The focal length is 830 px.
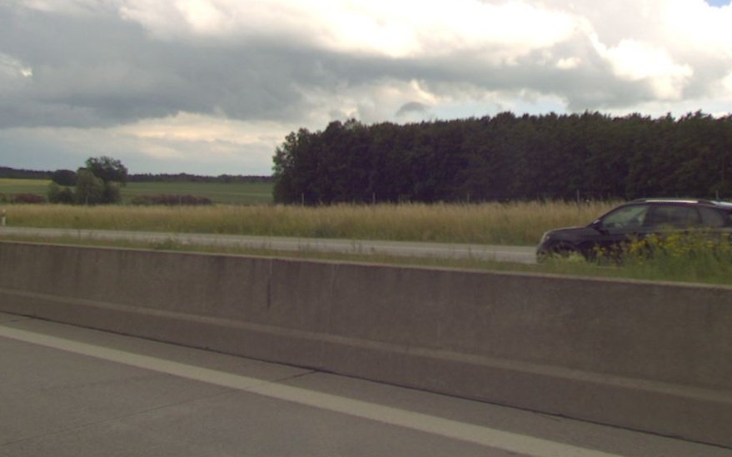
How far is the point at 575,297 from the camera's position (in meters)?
5.62

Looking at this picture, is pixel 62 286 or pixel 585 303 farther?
pixel 62 286

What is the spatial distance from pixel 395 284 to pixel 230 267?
2.12 m

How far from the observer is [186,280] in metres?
8.50

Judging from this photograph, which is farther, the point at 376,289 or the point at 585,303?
the point at 376,289

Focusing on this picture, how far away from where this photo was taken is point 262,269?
7.81 meters

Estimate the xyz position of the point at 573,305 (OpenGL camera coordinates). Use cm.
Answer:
(140, -50, -561)

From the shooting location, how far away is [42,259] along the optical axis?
10537 millimetres

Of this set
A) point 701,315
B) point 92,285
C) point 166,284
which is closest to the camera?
point 701,315

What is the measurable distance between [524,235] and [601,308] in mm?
26059

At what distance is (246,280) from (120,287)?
7.01ft

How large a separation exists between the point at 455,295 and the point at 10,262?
23.8ft

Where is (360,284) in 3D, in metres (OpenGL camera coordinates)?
(-0.05, -0.44, -6.92)

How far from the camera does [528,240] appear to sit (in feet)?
100

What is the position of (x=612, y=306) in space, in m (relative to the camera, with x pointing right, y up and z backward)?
(1.62, -0.50, -5.47)

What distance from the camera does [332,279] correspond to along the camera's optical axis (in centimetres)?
716

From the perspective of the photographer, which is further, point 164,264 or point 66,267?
point 66,267

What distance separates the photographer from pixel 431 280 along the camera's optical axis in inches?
254

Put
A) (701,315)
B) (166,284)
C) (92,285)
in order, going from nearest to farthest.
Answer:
1. (701,315)
2. (166,284)
3. (92,285)

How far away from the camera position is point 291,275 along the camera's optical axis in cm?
753

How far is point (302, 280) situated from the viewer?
739cm

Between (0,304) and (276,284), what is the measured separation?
5.27 m

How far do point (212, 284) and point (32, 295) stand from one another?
139 inches
